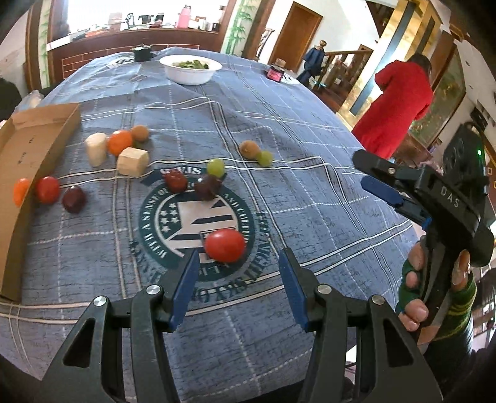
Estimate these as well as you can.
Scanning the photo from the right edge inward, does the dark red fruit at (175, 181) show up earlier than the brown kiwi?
No.
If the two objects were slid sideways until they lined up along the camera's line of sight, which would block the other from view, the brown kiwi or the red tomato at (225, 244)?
The red tomato.
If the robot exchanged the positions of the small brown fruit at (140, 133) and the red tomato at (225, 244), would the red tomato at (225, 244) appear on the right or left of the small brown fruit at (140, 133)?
Left.
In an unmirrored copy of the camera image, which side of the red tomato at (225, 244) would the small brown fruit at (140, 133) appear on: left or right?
Left.
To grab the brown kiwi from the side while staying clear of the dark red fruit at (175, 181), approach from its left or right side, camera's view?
Right.
